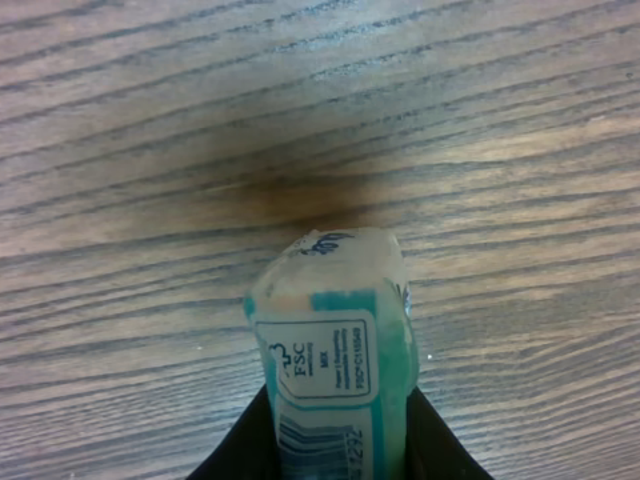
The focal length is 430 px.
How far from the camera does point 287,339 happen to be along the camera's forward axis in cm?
6.8

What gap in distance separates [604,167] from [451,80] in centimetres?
5.7

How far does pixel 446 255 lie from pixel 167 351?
9.3 centimetres

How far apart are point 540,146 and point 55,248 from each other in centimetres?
14.7

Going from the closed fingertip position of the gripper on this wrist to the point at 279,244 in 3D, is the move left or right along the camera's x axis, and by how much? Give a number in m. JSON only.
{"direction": "left", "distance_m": 0.020}

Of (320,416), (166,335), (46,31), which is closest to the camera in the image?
(320,416)

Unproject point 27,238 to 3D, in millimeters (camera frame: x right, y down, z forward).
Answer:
(-83, -1, 130)

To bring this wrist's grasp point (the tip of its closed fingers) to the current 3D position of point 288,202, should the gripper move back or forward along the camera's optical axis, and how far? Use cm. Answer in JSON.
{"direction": "forward", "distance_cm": 3.5}

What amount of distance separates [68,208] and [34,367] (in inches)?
2.04

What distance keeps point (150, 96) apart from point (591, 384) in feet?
0.56

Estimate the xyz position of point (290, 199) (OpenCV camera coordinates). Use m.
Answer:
(-0.009, -0.012, 0.129)

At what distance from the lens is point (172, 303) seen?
136 millimetres

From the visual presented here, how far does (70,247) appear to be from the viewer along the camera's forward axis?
0.13 metres

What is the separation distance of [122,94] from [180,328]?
70 mm

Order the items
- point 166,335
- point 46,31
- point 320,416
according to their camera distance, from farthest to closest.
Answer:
point 166,335 → point 46,31 → point 320,416

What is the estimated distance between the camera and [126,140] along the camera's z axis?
0.12 meters

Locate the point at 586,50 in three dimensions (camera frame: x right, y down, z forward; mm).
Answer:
(79, -56, 121)

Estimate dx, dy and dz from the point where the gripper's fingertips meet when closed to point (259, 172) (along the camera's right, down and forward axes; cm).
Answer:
(-2.5, -5.4, 3.3)

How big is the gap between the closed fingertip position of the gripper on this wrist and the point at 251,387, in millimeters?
58

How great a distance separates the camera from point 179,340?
0.14 meters

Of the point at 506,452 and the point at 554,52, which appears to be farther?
the point at 506,452

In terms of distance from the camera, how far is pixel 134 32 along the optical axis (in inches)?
4.64

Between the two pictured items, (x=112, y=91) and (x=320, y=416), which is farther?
(x=112, y=91)

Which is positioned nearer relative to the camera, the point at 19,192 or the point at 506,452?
the point at 19,192

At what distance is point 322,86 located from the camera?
12.2 cm

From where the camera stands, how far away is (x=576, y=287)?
0.14 m

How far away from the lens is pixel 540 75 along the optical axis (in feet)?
0.40
